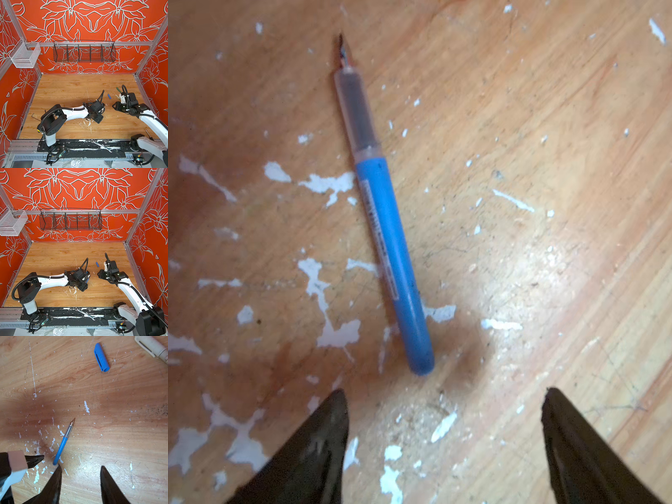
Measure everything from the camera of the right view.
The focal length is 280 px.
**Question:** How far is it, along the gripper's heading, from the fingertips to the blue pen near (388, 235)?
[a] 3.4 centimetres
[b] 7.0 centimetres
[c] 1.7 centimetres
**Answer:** [a] 3.4 centimetres

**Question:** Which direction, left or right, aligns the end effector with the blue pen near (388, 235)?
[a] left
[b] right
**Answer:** [a] left

